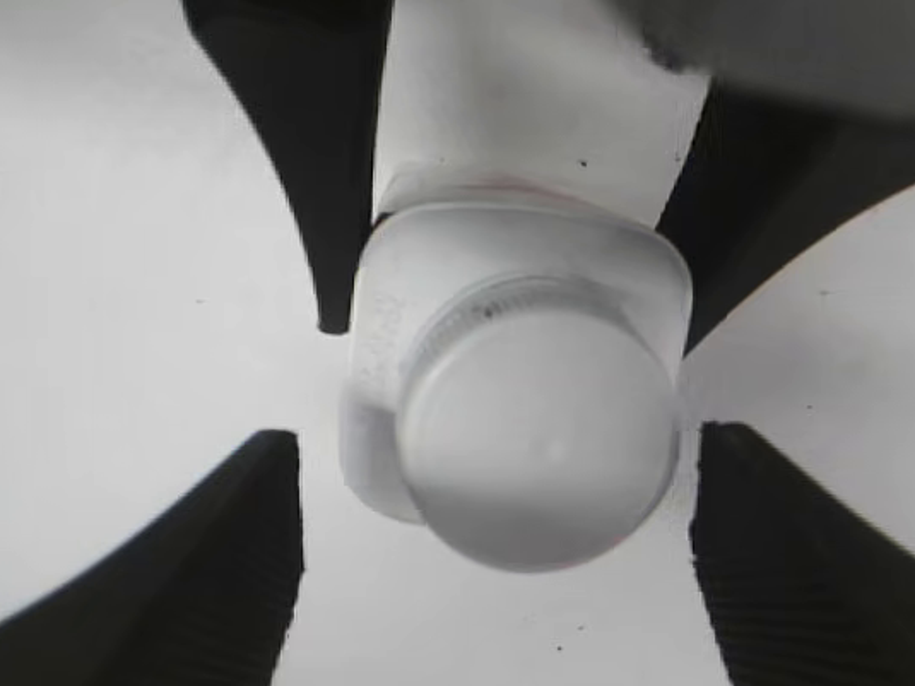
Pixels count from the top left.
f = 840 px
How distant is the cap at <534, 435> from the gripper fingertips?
1.0 centimetres.
